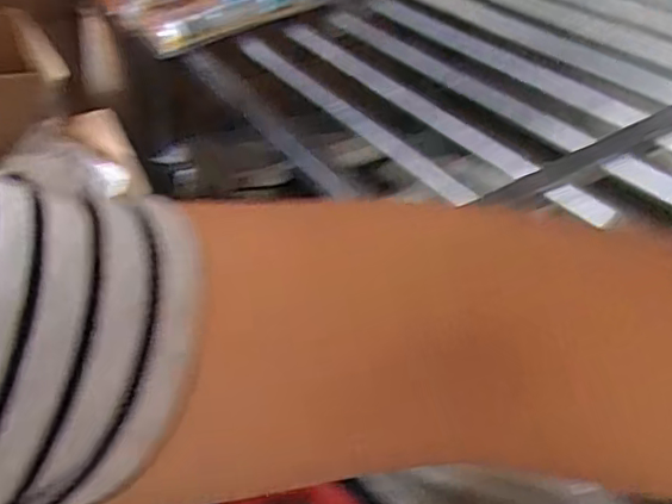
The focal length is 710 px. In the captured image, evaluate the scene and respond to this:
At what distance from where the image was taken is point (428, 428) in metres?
0.211

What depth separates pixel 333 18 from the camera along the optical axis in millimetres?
965

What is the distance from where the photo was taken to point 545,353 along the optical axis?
205 millimetres

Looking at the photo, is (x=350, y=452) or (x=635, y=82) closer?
(x=350, y=452)

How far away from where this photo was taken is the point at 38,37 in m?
0.844

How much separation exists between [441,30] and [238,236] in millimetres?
800

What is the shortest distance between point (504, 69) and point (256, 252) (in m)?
0.743

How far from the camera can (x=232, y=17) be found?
90.7 centimetres

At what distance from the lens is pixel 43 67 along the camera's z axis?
0.849 m

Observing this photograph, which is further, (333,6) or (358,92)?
(333,6)

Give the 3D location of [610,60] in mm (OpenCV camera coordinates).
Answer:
(336, -236, 876)

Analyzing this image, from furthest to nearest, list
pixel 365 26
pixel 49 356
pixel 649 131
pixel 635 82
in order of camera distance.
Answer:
pixel 365 26, pixel 635 82, pixel 649 131, pixel 49 356

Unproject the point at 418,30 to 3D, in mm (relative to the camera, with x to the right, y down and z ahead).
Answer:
(109, -295, 935)

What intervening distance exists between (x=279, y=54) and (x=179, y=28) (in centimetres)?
13.4

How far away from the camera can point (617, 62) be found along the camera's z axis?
87.4cm

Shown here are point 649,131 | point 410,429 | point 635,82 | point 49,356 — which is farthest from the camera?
point 635,82

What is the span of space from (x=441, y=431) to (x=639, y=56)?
82.6cm

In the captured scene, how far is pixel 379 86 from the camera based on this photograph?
0.853 meters

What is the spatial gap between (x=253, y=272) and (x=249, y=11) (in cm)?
78.9

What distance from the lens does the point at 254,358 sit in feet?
0.648

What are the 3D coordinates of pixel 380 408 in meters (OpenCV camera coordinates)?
(0.013, 0.045, 0.206)

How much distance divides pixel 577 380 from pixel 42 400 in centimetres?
14.4
